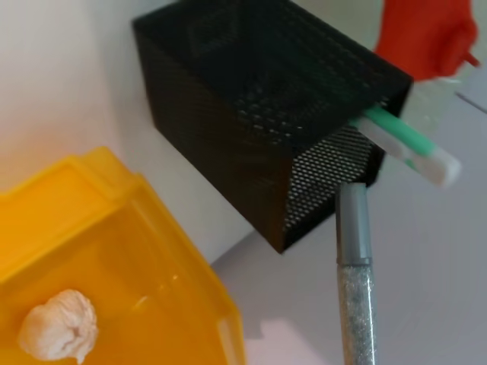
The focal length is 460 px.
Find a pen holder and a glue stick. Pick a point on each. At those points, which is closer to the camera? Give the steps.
Pen holder: at (251, 113), depth ~ 18.2 cm
Glue stick: at (412, 149), depth ~ 20.2 cm
Depths: 18.2 < 20.2
Answer: pen holder
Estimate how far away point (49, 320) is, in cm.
26.1
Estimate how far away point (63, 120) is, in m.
0.227
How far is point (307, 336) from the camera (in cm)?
41.5
